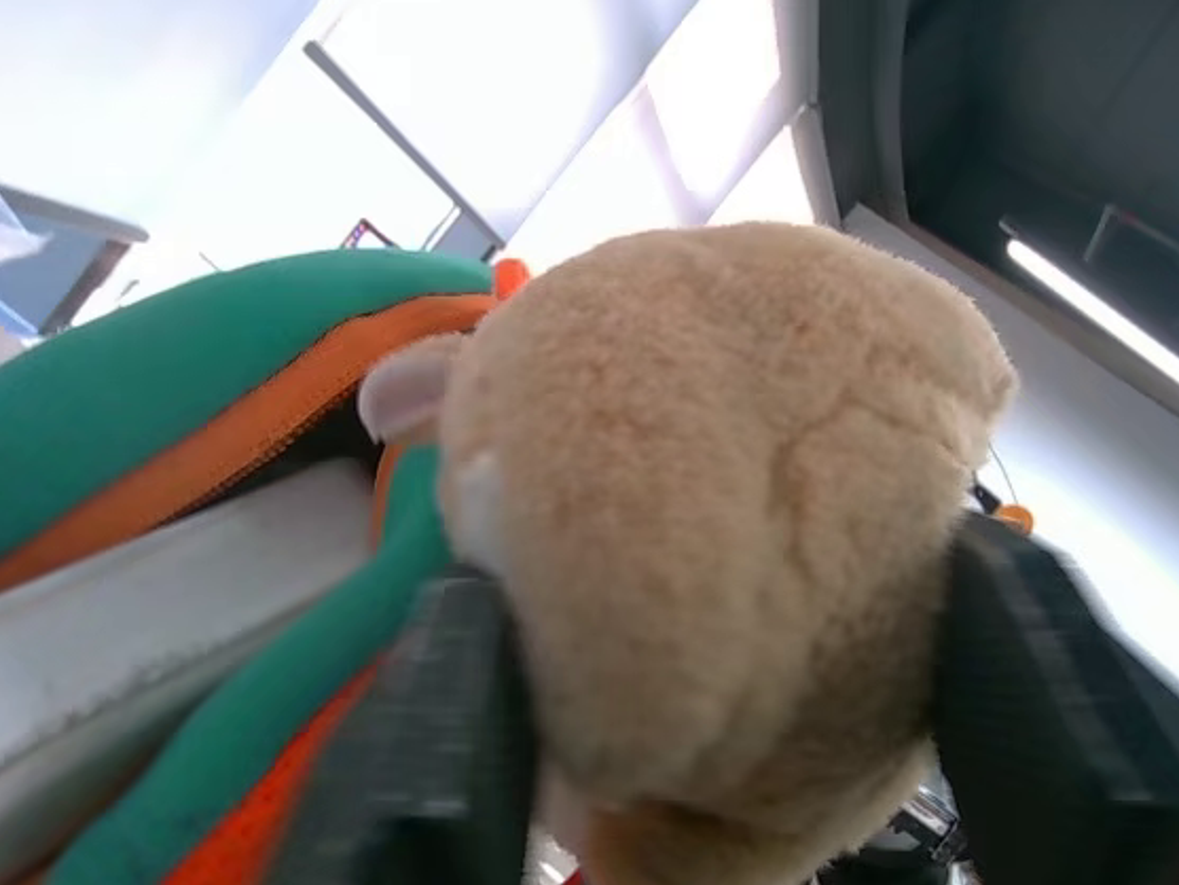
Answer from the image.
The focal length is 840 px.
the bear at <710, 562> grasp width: 53 millimetres.
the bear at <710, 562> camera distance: 74 millimetres.
